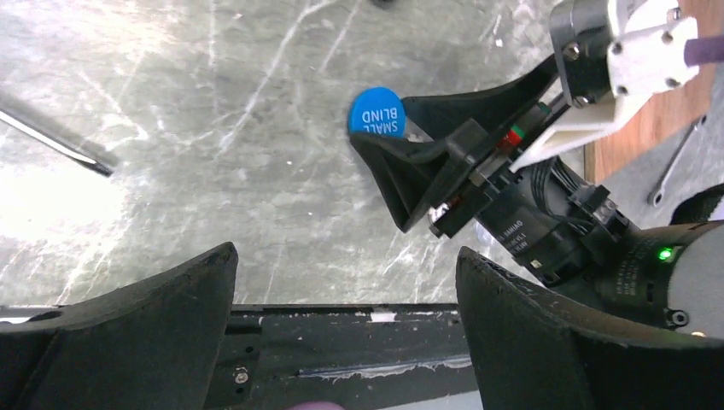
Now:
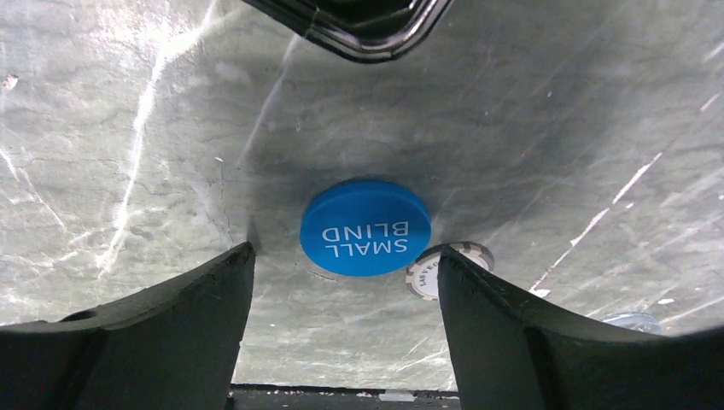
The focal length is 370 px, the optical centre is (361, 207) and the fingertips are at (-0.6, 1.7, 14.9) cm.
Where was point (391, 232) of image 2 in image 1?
[390, 116]
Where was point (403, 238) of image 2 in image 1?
[395, 120]
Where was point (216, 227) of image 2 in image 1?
[299, 114]
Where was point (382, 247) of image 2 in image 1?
[387, 127]
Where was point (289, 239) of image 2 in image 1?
[333, 126]
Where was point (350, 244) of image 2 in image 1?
[374, 125]
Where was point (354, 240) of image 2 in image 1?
[376, 121]
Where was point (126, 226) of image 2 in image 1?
[251, 110]
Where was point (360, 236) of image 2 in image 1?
[378, 118]
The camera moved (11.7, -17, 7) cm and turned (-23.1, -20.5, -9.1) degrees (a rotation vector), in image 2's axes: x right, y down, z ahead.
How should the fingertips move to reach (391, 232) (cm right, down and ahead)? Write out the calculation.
Match in image 1: (390, 116)
Lens distortion: small
With the camera's turn undone = (390, 116) rotated by (23.1, 20.5, 9.1) degrees = (594, -76)
Disparity in y = -76 - 232 = -308 px
Pixels from centre = -76 - 207 = -283 px
Depth = (focal length · move down - pixels from centre · move ahead) / disparity = (370 · (-17) - (-283) · 7) / (-308) = (-6290 - (-1981)) / (-308) = -4309 / (-308) = 14.0 cm
Right of the camera = (x - centre x) · depth / focal length = (391 - 361) · 14.0 / 370 = 1.1 cm
Down from the camera = (y - centre y) · depth / focal length = (232 - 207) · 14.0 / 370 = 0.9 cm
Offset = (right, down, depth) - fingertips = (1.1, 0.9, 14.0) - (-0.6, 1.7, 14.9) = (1.7, -0.8, -0.9) cm
Between the fingers? maybe
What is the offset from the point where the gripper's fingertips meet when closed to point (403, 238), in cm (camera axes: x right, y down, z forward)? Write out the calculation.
Match in image 1: (395, 120)
Lens distortion: small
With the camera's turn undone = (395, 120) rotated by (23.1, 20.5, 9.1) degrees = (600, -69)
Disparity in y = -69 - 238 = -307 px
Pixels from centre = -69 - 207 = -276 px
Depth = (focal length · move down - pixels from centre · move ahead) / disparity = (370 · (-17) - (-276) · 7) / (-307) = (-6290 - (-1932)) / (-307) = -4358 / (-307) = 14.2 cm
Right of the camera = (x - centre x) · depth / focal length = (403 - 361) · 14.2 / 370 = 1.6 cm
Down from the camera = (y - centre y) · depth / focal length = (238 - 207) · 14.2 / 370 = 1.2 cm
Offset = (right, down, depth) - fingertips = (1.6, 1.2, 14.2) - (-0.6, 1.7, 14.9) = (2.2, -0.5, -0.7) cm
Between the fingers? maybe
